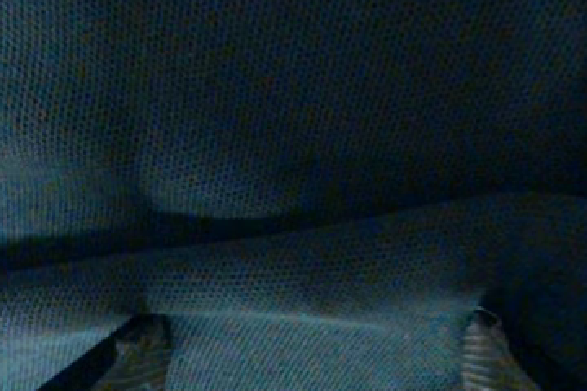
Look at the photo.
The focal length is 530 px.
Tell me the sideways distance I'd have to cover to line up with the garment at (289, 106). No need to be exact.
4 millimetres to the left
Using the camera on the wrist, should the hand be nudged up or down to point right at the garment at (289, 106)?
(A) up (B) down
(A)
